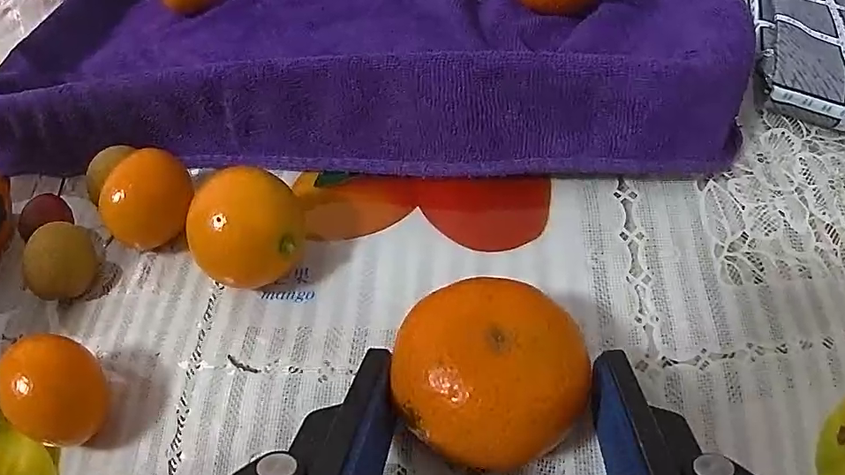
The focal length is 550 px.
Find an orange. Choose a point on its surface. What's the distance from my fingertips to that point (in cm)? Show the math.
Where the fingertips would meet: at (502, 375), depth: about 12.9 cm
Orange: at (488, 373), depth: about 9.7 cm
Forward = object depth - fingertip depth = 9.7 - 12.9 = -3.2 cm
Right of the fingertips: about -0.3 cm
Down from the fingertips: about -1.0 cm
Total distance = sqrt(forward^2 + right^2 + down^2) = sqrt((-3.2)^2 + (-0.3)^2 + (-1.0)^2) = 3.4 cm
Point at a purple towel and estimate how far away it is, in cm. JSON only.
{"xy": [365, 33], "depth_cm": 21.9}
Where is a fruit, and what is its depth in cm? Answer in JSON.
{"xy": [244, 217], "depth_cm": 13.1}
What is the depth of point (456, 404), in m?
0.10
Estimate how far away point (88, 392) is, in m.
0.11
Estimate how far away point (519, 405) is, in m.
0.10
